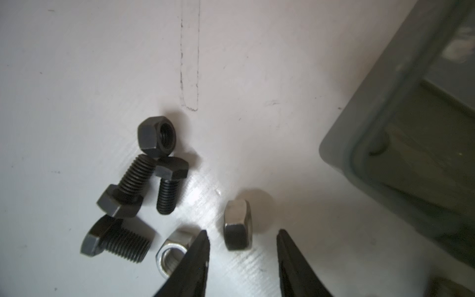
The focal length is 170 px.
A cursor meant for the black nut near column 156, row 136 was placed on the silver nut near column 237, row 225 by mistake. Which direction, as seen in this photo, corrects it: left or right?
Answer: left
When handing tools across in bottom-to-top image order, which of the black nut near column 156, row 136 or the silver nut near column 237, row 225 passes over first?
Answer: the silver nut
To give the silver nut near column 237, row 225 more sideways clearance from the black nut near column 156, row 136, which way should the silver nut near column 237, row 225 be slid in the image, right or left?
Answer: right
